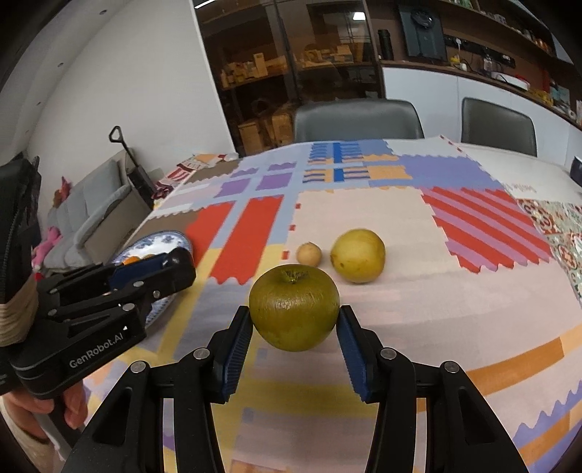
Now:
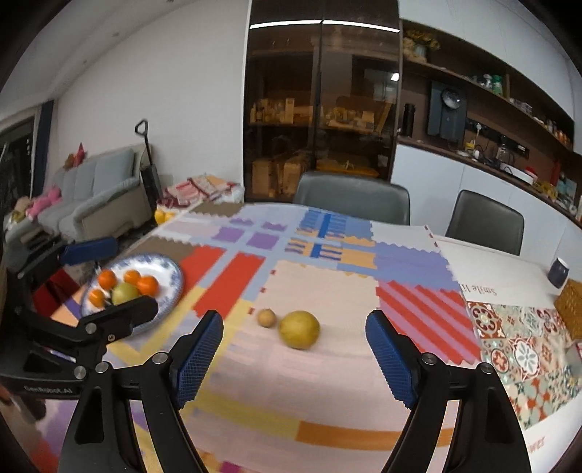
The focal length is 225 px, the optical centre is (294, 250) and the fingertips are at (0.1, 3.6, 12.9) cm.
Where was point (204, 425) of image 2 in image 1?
[266, 432]
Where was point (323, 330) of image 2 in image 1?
[384, 252]
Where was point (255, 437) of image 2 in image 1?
[340, 429]
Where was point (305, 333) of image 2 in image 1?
[372, 254]
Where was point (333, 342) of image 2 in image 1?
[402, 264]
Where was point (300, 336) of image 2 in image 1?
[366, 261]
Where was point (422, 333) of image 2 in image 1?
[491, 235]
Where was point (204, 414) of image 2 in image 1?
[261, 414]
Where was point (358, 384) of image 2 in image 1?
[450, 309]
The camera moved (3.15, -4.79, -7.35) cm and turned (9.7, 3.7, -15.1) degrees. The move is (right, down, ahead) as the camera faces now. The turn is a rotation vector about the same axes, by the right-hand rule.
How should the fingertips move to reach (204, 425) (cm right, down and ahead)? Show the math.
In image 1: (266, 432)
Lens distortion: too large to triangulate
Estimated depth ≈ 16.9 cm
Right of the camera ≈ -9.5 cm
Down from the camera ≈ 18.5 cm
From the fingertips = (right, down, depth) - fingertips = (-9.5, 18.5, 16.9) - (0.1, 3.6, 12.9) = (-9.6, 14.9, 4.0) cm
Is that point where the fingertips would close? no
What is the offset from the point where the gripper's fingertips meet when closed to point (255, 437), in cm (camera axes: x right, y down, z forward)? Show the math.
In image 1: (340, 429)
Lens distortion: too large to triangulate
Estimated depth ≈ 16.7 cm
Right of the camera ≈ -4.0 cm
Down from the camera ≈ 18.9 cm
From the fingertips = (right, down, depth) - fingertips = (-4.0, 18.9, 16.7) - (0.1, 3.6, 12.9) = (-4.1, 15.3, 3.8) cm
Is that point where the fingertips would close? no
